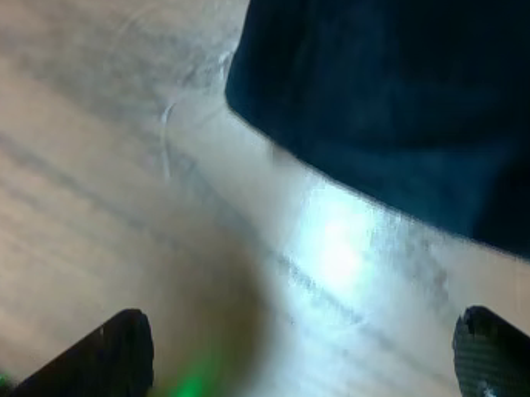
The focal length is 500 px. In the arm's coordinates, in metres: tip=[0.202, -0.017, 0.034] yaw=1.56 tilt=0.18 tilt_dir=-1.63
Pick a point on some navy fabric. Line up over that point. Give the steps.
Navy fabric: pixel (513, 57)
Going straight down, the gripper lands at: (332, 208)
Gap right in the picture ≈ 0.038 m
Gap up in the picture ≈ 0.046 m
Picture right, in the arm's axes = (cos(yaw), sin(yaw)) = (cos(1.56), sin(1.56)) = (0.011, 1.000)
Picture up, in the arm's axes = (-sin(yaw), cos(yaw)) = (-1.000, 0.011)
Move = gap right · picture right + gap up · picture up = 0.038 · (0.011, 1.000) + 0.046 · (-1.000, 0.011) = (-0.046, 0.039) m
Target = tip + move = (0.202, -0.017) + (-0.046, 0.039) = (0.156, 0.022) m
Length of the move = √((-0.046)² + 0.039²) = 0.060 m
Already lined up (within 0.02 m)? 0.060 ≥ 0.02, so no
